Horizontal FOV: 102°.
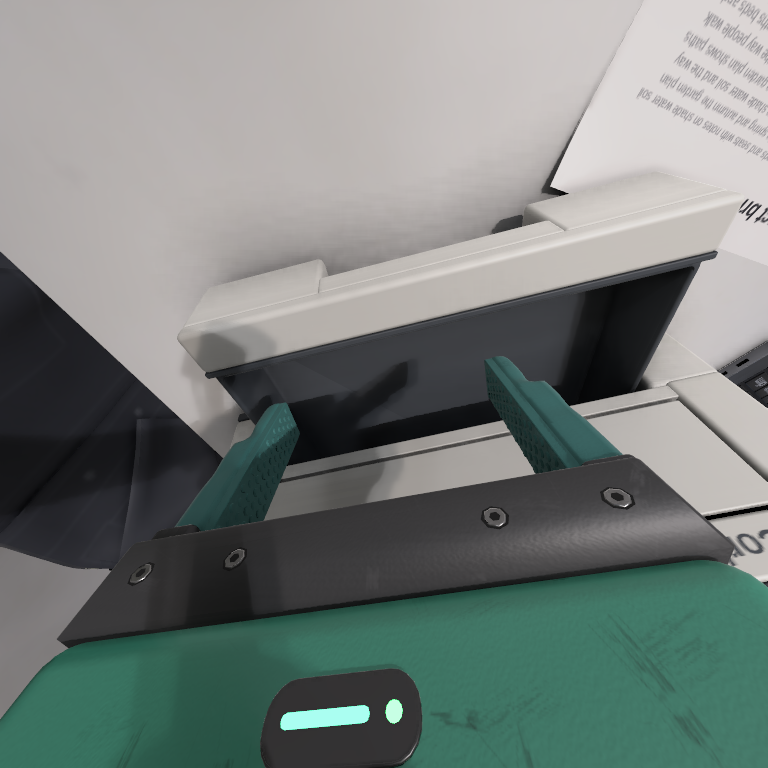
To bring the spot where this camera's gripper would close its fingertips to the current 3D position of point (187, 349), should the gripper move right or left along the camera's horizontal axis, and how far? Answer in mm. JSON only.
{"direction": "left", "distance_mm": 93}

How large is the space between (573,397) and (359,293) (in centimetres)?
23.0

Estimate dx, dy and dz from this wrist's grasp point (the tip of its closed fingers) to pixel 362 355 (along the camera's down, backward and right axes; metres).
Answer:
(-0.027, -0.063, -0.016)

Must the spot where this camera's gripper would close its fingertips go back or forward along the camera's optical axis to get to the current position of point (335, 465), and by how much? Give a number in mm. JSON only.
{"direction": "forward", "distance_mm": 54}

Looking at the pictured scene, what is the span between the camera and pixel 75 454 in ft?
1.37

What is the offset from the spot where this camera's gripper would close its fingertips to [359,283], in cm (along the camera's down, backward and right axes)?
(-5.2, 1.4, -1.2)

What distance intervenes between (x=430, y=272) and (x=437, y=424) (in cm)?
17.1

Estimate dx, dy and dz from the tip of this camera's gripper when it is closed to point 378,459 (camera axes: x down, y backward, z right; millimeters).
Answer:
(43, -51, -5)

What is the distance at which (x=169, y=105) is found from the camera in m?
0.13

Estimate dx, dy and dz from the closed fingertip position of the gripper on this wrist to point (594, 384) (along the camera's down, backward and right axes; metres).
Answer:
(-0.007, -0.092, 0.165)

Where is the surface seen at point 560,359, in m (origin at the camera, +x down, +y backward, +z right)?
(-0.019, -0.238, 0.136)

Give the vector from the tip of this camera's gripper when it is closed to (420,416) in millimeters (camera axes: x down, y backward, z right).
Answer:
(21, -115, 30)

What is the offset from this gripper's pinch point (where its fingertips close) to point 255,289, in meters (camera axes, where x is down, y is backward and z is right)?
(-0.056, -0.006, -0.067)

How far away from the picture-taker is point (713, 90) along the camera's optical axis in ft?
0.49

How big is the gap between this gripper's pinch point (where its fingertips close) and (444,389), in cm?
10.6

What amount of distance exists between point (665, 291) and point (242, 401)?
9.38 inches

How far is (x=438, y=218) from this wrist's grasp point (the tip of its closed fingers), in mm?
109

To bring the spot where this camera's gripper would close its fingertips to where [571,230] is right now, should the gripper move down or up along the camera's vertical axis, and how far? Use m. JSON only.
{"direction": "up", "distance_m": 0.072}

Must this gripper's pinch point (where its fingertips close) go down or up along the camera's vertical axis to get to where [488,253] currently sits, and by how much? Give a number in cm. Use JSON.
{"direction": "up", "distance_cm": 6.3}

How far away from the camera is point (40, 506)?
0.38 m
